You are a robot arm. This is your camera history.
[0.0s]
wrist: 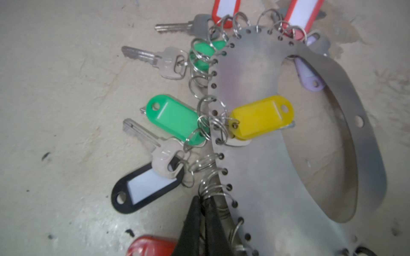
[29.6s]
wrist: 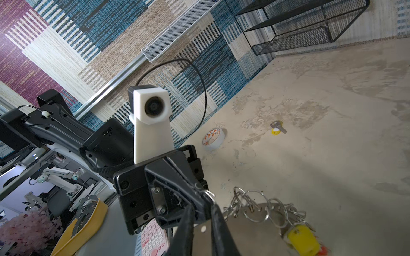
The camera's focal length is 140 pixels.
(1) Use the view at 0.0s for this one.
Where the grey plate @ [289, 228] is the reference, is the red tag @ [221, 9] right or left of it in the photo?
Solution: left
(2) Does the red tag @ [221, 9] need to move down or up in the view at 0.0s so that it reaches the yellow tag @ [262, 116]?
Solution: down
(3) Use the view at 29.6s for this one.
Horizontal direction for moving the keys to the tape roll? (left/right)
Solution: left
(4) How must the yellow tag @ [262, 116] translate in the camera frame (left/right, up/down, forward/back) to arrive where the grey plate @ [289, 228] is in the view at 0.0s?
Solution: 1.4 centimetres right, 6.6 centimetres down and 0.8 centimetres back
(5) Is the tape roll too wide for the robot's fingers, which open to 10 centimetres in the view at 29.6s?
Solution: nope
